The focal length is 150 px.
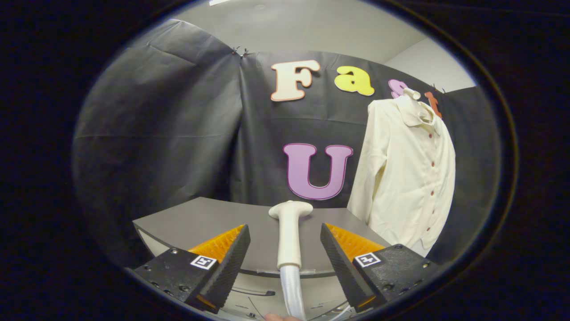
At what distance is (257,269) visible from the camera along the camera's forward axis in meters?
0.144

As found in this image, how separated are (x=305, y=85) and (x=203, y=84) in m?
0.492

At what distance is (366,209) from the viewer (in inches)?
12.31

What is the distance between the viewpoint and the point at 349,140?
625 millimetres

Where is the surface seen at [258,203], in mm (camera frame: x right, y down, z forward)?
(-148, 219, 711)

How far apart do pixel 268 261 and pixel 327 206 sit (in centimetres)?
56.7

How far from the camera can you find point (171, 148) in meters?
0.383

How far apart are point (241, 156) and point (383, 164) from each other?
553 mm

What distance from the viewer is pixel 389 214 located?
27.2 cm

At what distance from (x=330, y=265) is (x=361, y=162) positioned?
0.304 meters

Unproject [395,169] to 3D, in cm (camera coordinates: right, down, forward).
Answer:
(25.9, 0.9, 28.3)

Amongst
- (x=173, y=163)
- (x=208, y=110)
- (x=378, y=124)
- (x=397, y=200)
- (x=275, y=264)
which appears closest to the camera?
(x=275, y=264)

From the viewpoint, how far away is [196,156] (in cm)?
45.8

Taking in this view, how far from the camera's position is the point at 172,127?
1.233ft

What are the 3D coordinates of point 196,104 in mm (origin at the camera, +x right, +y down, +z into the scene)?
(-362, -283, 444)

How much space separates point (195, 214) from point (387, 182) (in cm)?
47.7

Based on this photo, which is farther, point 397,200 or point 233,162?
point 233,162

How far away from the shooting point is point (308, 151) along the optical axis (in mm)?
664

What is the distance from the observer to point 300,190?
27.80 inches

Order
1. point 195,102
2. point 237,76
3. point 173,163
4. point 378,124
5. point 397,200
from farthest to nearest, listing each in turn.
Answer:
point 237,76 > point 195,102 > point 173,163 > point 378,124 > point 397,200

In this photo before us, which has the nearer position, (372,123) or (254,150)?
(372,123)

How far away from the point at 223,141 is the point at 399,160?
1.994 feet

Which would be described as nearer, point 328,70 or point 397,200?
point 397,200
